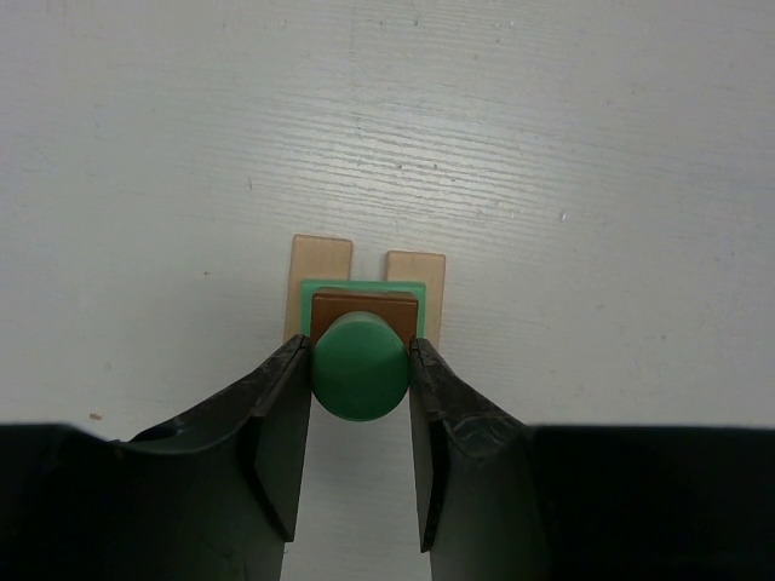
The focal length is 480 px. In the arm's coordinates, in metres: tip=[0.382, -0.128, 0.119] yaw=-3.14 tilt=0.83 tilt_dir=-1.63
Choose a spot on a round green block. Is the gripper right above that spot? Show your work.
Round green block: at (359, 357)
Spot straight below the gripper: (361, 348)
Error right in the image ≈ -0.001 m
Error up in the image ≈ -0.001 m
Image right, in the arm's axes = (cos(yaw), sin(yaw)) = (cos(-3.14), sin(-3.14)) = (-1.000, -0.002)
Image up, in the arm's axes = (-sin(yaw), cos(yaw)) = (0.002, -1.000)
Move = error right × image right + error up × image up = -0.001 × (-1.000, -0.002) + (-0.001) × (0.002, -1.000) = (0.001, 0.001) m
New position = tip + move = (0.382, -0.128) + (0.001, 0.001) = (0.383, -0.127) m
Distance to move = √(0.001² + 0.001²) = 0.001 m
Lined up (within 0.02 m)? 0.001 < 0.02, so yes
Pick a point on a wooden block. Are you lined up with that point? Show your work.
Wooden block: at (319, 257)
Spot straight below the gripper: (361, 348)
Error right in the image ≈ -0.019 m
Error up in the image ≈ 0.030 m
Image right, in the arm's axes = (cos(yaw), sin(yaw)) = (cos(-3.14), sin(-3.14)) = (-1.000, -0.002)
Image up, in the arm's axes = (-sin(yaw), cos(yaw)) = (0.002, -1.000)
Move = error right × image right + error up × image up = -0.019 × (-1.000, -0.002) + 0.030 × (0.002, -1.000) = (0.019, -0.030) m
New position = tip + move = (0.382, -0.128) + (0.019, -0.030) = (0.401, -0.158) m
Distance to move = √(0.019² + (-0.030)²) = 0.036 m
Lined up (within 0.02 m)? 0.036 ≥ 0.02, so no
